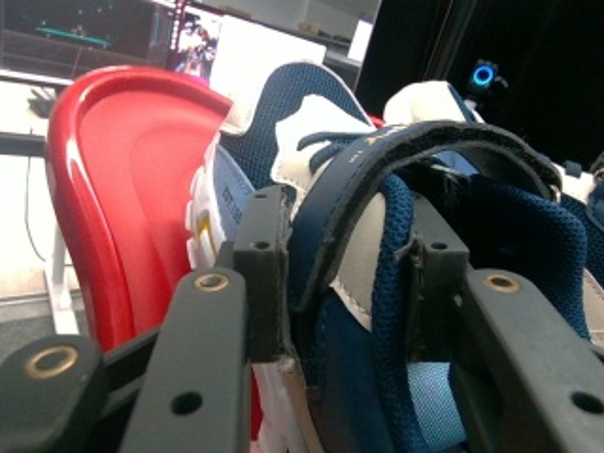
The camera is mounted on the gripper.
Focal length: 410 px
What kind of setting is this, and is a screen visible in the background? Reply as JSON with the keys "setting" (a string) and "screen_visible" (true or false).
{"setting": "indoor room", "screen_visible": true}
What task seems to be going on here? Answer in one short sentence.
A gripper seems to be grasping the strap of a shoe.
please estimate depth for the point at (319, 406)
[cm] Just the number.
8.6
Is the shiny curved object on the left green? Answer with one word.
No
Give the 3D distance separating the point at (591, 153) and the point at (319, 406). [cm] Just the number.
136.4
